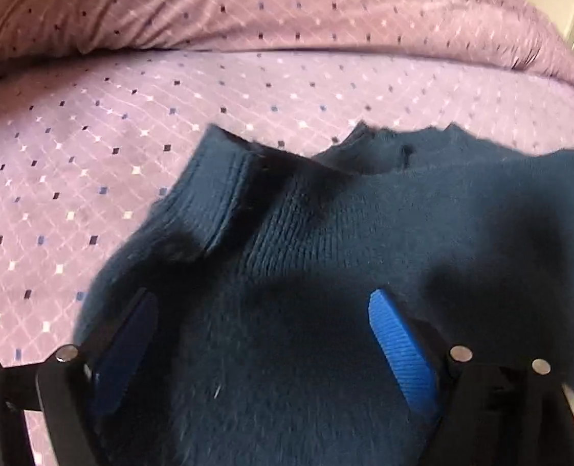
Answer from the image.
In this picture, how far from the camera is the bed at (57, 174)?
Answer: 23.9 cm.
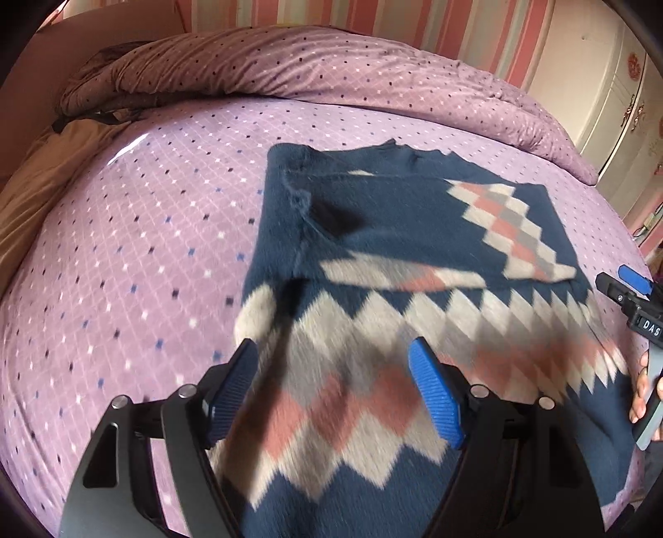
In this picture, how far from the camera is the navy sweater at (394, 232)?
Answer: 22.1 cm.
